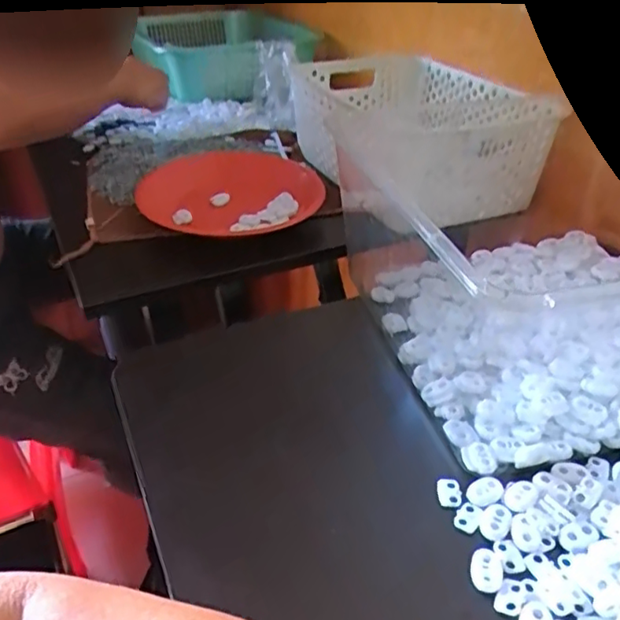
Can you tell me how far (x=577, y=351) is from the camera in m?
0.428

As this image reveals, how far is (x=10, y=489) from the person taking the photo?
1.189 meters

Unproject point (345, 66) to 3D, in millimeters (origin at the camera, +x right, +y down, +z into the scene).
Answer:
(49, -332, 813)

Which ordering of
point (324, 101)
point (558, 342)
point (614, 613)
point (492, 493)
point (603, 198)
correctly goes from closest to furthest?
1. point (614, 613)
2. point (492, 493)
3. point (558, 342)
4. point (603, 198)
5. point (324, 101)

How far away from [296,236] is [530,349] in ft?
0.828

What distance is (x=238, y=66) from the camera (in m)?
1.033

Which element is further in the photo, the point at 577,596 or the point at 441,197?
the point at 441,197

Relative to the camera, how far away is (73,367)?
743mm

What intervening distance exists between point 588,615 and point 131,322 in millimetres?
446

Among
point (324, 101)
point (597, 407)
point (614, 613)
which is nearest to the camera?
point (614, 613)

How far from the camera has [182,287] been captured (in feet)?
1.798

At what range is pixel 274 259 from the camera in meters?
0.586

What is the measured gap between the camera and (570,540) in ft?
1.044

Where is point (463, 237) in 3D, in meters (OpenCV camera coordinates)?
(0.181, -0.086, 0.702)

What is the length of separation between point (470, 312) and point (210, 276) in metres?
0.240

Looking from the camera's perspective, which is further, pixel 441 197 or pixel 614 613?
pixel 441 197

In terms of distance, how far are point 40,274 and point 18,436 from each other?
0.700 ft

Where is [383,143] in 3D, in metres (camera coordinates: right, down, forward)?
(0.110, -0.248, 0.887)

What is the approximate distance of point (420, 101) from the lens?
2.805 feet

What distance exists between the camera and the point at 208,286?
0.577 m

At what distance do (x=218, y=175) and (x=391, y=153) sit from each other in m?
0.304

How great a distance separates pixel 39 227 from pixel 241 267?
1.874ft

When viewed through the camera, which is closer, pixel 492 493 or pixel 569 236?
pixel 492 493
